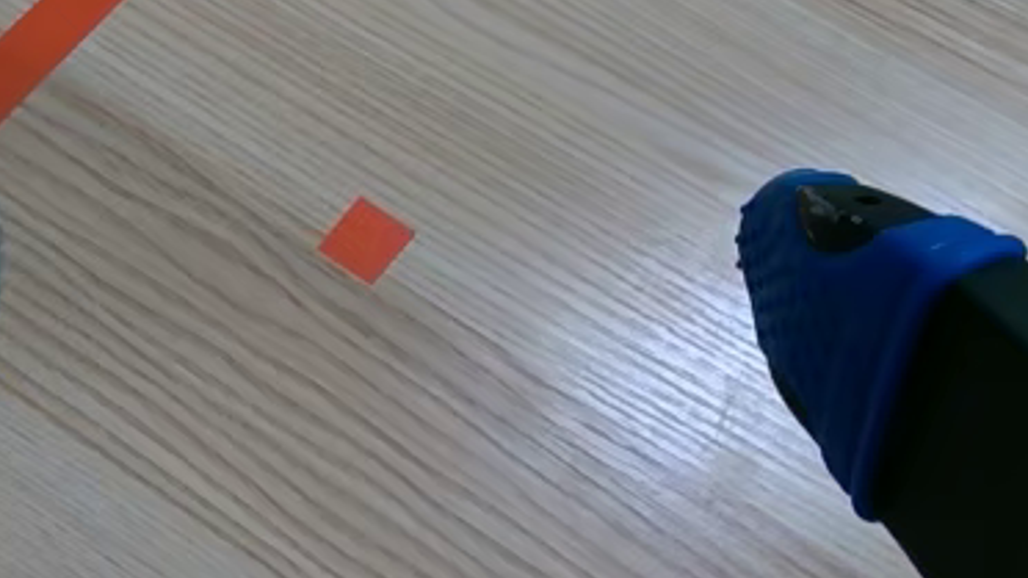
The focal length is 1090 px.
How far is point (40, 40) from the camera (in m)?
0.324
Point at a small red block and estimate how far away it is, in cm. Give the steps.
Location: (371, 239)
Endpoints: (346, 270), (385, 212)
Span in pixels = sqrt((385 - 346)**2 + (270 - 212)**2) = 70 px
Actual span ~ 2.0 cm
Depth = focal length * actual span / span in pixels = 1090 * 2.0 / 70 = 31.1 cm
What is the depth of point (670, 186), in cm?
32.6
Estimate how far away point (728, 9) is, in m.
0.356
